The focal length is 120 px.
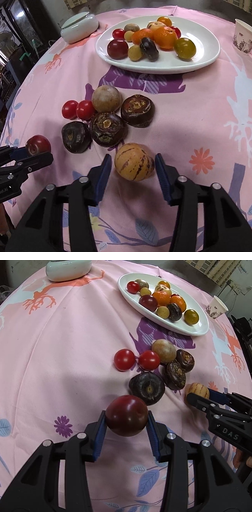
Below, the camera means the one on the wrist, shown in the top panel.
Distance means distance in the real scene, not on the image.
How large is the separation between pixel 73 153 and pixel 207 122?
18.5 centimetres

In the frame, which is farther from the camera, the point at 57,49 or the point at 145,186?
the point at 57,49

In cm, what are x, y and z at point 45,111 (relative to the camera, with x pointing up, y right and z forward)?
(3.1, -17.4, 21.4)

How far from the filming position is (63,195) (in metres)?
0.064

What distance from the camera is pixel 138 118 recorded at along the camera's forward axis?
135 mm

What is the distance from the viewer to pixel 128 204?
12.0 centimetres

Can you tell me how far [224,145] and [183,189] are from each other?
0.102m

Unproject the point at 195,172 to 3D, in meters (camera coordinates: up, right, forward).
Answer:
(-0.054, 0.080, 0.114)

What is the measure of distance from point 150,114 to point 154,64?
0.331 ft

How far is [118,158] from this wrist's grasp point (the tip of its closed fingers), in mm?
26

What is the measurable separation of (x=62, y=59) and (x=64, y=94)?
0.161 metres

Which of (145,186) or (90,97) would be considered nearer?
(145,186)

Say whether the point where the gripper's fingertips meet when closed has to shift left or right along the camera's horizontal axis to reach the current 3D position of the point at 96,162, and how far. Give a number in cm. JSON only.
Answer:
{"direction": "left", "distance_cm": 4.9}

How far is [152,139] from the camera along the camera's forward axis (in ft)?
0.467

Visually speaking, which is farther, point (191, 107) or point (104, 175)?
point (191, 107)

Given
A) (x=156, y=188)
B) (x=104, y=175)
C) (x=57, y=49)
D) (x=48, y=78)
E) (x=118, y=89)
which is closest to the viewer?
(x=104, y=175)

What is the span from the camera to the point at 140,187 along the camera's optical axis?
0.410 feet

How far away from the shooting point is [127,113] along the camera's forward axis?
140mm

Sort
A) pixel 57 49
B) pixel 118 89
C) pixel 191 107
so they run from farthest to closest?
pixel 57 49, pixel 118 89, pixel 191 107

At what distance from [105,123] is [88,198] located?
89 mm

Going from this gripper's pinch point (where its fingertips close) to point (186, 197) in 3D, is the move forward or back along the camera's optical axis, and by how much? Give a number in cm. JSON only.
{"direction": "back", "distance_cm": 7.4}

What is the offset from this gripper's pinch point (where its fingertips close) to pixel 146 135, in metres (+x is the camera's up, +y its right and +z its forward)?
(0.025, 0.016, 0.017)

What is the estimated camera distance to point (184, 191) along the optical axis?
6.0 centimetres

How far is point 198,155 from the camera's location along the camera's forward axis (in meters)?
0.120

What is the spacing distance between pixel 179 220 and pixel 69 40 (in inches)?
18.74

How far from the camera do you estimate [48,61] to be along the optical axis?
304 millimetres

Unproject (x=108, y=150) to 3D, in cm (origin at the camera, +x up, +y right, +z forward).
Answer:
(-3.2, -2.2, 14.9)
